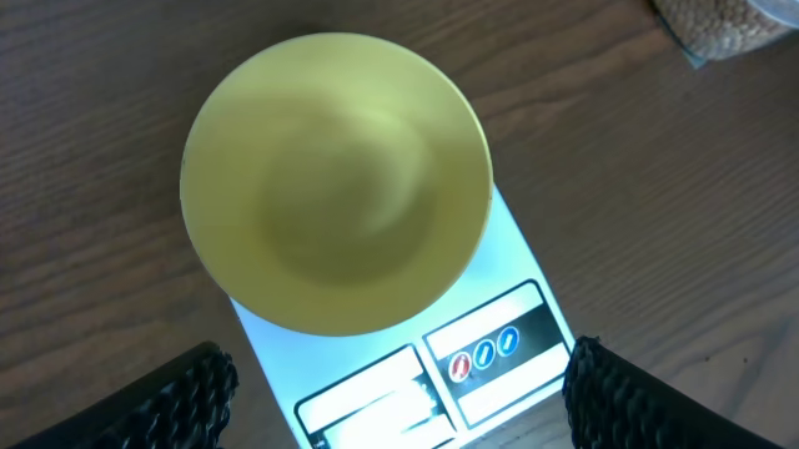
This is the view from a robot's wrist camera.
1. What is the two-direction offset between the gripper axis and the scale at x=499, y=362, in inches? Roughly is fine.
right: 2, down: 3
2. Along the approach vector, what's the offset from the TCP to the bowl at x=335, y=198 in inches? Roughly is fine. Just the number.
4
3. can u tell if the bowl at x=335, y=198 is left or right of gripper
left
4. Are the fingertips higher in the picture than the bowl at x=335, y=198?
no
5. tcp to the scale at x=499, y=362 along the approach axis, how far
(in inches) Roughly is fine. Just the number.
3
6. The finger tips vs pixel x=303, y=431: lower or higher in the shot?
higher
